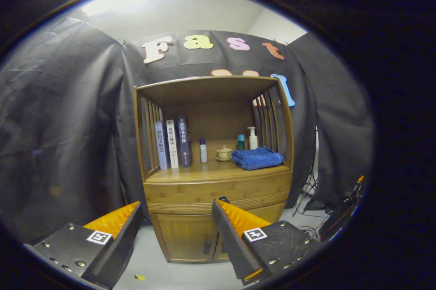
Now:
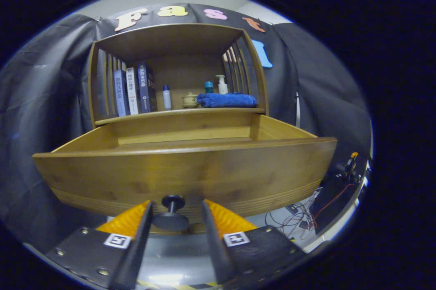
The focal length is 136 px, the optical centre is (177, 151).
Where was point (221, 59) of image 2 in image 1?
[251, 104]
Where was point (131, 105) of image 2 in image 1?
[172, 160]
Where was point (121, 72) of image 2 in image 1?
[161, 124]
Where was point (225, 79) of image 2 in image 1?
[255, 130]
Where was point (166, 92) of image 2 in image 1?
[203, 146]
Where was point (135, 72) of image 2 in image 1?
[175, 126]
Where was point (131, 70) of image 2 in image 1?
[171, 122]
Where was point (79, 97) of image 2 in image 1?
[114, 137]
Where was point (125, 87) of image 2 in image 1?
[166, 140]
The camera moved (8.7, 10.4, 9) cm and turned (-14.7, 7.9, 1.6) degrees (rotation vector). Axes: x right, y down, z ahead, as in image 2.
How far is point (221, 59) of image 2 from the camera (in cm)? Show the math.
Same point in image 1: (251, 104)
Lens distortion: too large to triangulate
Depth ~ 54.8 cm
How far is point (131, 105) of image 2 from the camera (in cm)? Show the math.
Same point in image 1: (172, 160)
Lens distortion: too large to triangulate
Depth ~ 52.1 cm
